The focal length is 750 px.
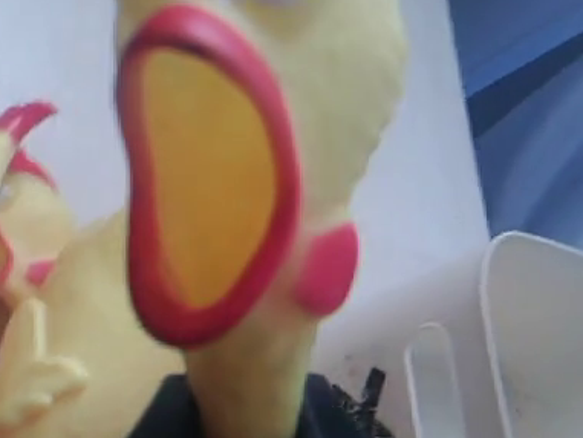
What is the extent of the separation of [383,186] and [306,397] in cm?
51.9

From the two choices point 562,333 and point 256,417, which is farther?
point 562,333

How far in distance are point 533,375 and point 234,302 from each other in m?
0.548

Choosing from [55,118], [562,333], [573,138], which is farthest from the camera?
[573,138]

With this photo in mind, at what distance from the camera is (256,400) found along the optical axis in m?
0.092

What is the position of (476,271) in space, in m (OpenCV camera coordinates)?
(0.092, 0.026, 0.383)

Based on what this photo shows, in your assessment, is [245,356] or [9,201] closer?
[245,356]

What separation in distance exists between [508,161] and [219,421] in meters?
0.949

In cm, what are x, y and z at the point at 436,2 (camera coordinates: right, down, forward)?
(15.3, -22.9, 81.6)

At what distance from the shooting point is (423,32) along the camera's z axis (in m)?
0.770

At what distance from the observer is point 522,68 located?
1.059m

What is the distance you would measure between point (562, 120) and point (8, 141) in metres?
0.796

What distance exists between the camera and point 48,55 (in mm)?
426

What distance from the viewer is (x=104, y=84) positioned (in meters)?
0.447

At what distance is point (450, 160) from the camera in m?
0.710

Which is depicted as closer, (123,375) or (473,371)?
(123,375)

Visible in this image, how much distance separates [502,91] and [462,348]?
766 mm

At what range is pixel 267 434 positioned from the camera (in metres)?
0.095

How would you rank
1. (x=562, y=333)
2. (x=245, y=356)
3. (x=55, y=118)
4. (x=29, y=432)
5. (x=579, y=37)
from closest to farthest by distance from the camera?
(x=245, y=356) → (x=29, y=432) → (x=55, y=118) → (x=562, y=333) → (x=579, y=37)

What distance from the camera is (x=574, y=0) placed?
1028 mm

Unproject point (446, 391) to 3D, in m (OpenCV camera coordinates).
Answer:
(0.078, 0.088, 0.390)

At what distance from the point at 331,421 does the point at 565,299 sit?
1.493 feet

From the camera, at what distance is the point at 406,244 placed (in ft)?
1.986
